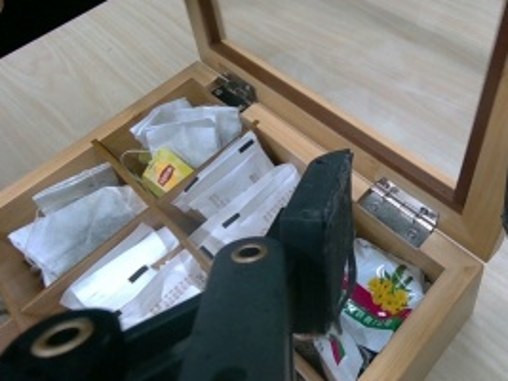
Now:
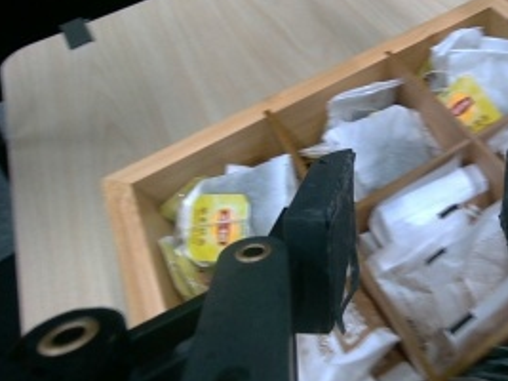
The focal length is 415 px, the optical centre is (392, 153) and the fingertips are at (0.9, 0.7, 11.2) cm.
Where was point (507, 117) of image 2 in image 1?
[187, 178]
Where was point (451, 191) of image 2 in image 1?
[145, 254]
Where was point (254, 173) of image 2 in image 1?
out of view
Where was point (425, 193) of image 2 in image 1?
[117, 263]
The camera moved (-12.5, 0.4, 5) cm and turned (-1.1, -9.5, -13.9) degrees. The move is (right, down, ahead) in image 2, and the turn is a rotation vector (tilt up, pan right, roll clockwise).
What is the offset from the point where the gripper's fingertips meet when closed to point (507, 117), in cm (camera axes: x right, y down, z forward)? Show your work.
Match in image 1: (187, 178)
Lens distortion: small
Corrected for the turn = (187, 178) rotated by (1.1, 9.5, 13.9) degrees = (267, 130)
Shift in x = 267 - 507 = -240 px
Pixels from centre = 267 - 392 = -125 px
Depth = (focal length × move right - pixels from centre × move ahead) / shift = (415 × (-12.5) - (-125) × 5) / (-240) = (-5187.5 - (-625)) / (-240) = -4562.5 / (-240) = 19.0 cm
Right of the camera = (x - centre x) × depth / focal length = (507 - 392) × 19.0 / 415 = 5.3 cm
Down from the camera = (y - centre y) × depth / focal length = (117 - 153) × 19.0 / 415 = -1.6 cm
Offset = (right, down, depth) - fingertips = (5.3, -1.6, 19.0) - (0.9, 0.7, 11.2) = (4.4, -2.3, 7.8) cm
Between the fingers? no
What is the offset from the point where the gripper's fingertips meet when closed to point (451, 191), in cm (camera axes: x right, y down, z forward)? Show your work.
Match in image 1: (145, 254)
Lens distortion: small
Corrected for the turn = (145, 254) rotated by (1.1, 9.5, 13.9) degrees = (216, 189)
Shift in x = 216 - 451 = -235 px
Pixels from centre = 216 - 392 = -176 px
Depth = (focal length × move right - pixels from centre × move ahead) / shift = (415 × (-12.5) - (-176) × 5) / (-235) = (-5187.5 - (-880)) / (-235) = -4307.5 / (-235) = 18.3 cm
Right of the camera = (x - centre x) × depth / focal length = (451 - 392) × 18.3 / 415 = 2.6 cm
Down from the camera = (y - centre y) × depth / focal length = (191 - 153) × 18.3 / 415 = 1.7 cm
Offset = (right, down, depth) - fingertips = (2.6, 1.7, 18.3) - (0.9, 0.7, 11.2) = (1.7, 1.0, 7.1) cm
Between the fingers? no
